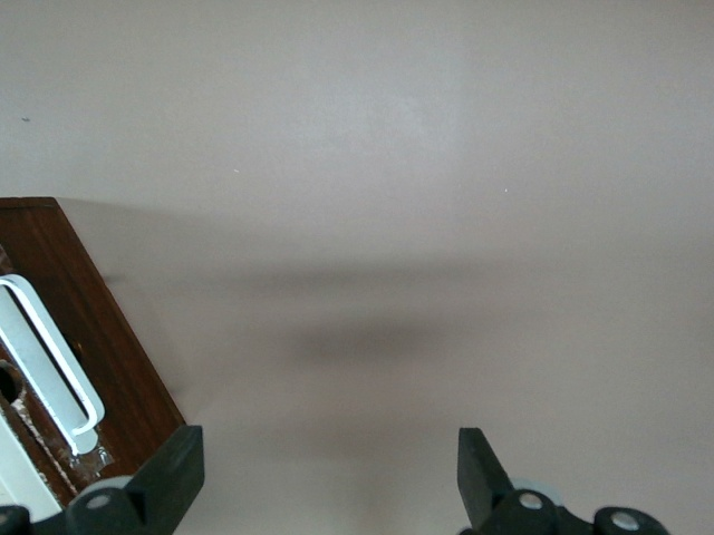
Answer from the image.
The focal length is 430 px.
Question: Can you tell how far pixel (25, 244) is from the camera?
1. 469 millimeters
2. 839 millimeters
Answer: 1

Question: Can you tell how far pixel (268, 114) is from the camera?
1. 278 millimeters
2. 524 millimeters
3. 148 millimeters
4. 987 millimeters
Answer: 2

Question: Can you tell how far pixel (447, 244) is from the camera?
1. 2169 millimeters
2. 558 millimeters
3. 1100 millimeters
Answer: 2

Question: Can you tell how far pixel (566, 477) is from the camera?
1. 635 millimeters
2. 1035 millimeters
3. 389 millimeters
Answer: 1

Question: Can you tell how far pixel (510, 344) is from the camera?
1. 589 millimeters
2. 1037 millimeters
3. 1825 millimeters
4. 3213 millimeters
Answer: 1

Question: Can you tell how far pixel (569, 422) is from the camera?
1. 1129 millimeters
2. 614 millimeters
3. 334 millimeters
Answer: 2

